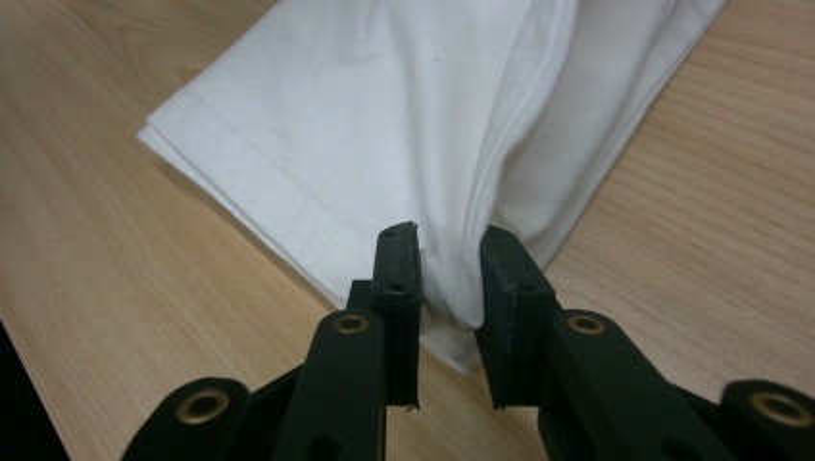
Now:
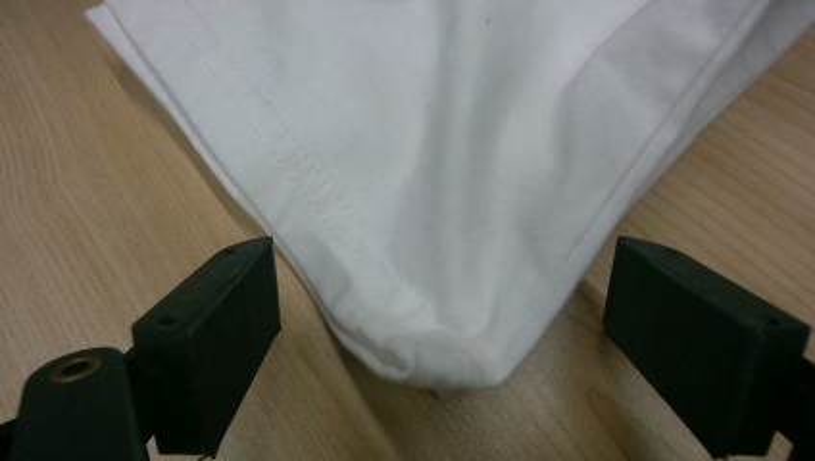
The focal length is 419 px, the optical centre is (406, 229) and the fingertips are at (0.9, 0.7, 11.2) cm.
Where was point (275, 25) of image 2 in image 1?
[276, 105]
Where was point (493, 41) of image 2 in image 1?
[444, 74]
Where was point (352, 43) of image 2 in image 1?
[338, 103]
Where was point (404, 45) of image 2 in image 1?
[379, 94]
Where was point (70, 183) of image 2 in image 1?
[149, 267]
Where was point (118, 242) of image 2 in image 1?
[193, 306]
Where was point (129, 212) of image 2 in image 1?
[197, 280]
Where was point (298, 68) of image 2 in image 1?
[301, 135]
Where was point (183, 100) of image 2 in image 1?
[220, 183]
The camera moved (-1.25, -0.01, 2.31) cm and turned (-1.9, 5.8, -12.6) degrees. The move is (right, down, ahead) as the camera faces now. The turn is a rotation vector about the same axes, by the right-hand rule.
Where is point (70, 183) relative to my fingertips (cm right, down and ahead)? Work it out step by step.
Same point in image 1: (149, 267)
Lens distortion: small
Corrected for the turn = (149, 267) rotated by (1.9, -5.8, 12.6) degrees = (86, 189)
Disparity in x = 86 - 70 = 16 px
Pixels from centre = 86 - 406 = -320 px
Depth = (focal length * move right - pixels from centre * move ahead) / disparity = (419 * (-1.25) - (-320) * 2.31) / 16 = (-523.75 - (-739.2)) / 16 = 215.45 / 16 = 13.5 cm
Right of the camera ~ -11.0 cm
Down from the camera ~ -1.5 cm
From the fingertips = (right, down, depth) - fingertips = (-11.0, -1.5, 13.5) - (0.9, 0.7, 11.2) = (-11.9, -2.2, 2.3) cm
Would the fingertips close on that exact spot? no
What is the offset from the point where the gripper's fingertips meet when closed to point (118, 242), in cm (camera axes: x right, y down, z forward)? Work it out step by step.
Same point in image 1: (193, 306)
Lens distortion: small
Corrected for the turn = (193, 306) rotated by (1.9, -5.8, 12.6) degrees = (127, 240)
Disparity in x = 127 - 118 = 9 px, too small to triangulate
Depth ~ 12.1 cm
Right of the camera = (x - centre x) * depth / focal length = (118 - 406) * 12.1 / 419 = -8.3 cm
Down from the camera = (y - centre y) * depth / focal length = (242 - 229) * 12.1 / 419 = 0.4 cm
From the fingertips = (right, down, depth) - fingertips = (-8.3, 0.4, 12.1) - (0.9, 0.7, 11.2) = (-9.2, -0.3, 0.9) cm
Would the fingertips close on that exact spot? no
